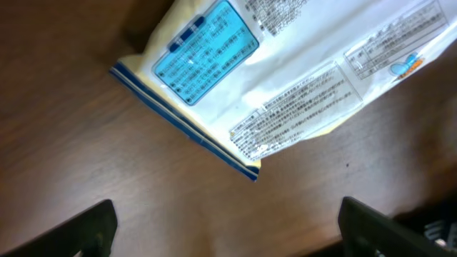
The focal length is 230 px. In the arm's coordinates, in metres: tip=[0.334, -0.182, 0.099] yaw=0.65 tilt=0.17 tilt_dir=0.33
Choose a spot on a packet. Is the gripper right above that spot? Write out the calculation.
Packet: pixel (255, 71)
Spot straight below the gripper: (210, 125)
Error right in the picture ≈ 0.028 m
Error up in the picture ≈ 0.038 m
Picture right, in the arm's axes = (cos(yaw), sin(yaw)) = (cos(0.65), sin(0.65)) = (0.796, 0.605)
Picture up, in the arm's axes = (-sin(yaw), cos(yaw)) = (-0.605, 0.796)
Move = error right × picture right + error up × picture up = 0.028 × (0.796, 0.605) + 0.038 × (-0.605, 0.796) = (-0.001, 0.047) m
New position = tip + move = (0.334, -0.182) + (-0.001, 0.047) = (0.333, -0.135) m
Length of the move = √((-0.001)² + 0.047²) = 0.047 m
Lined up (within 0.02 m)? 0.047 ≥ 0.02, so no
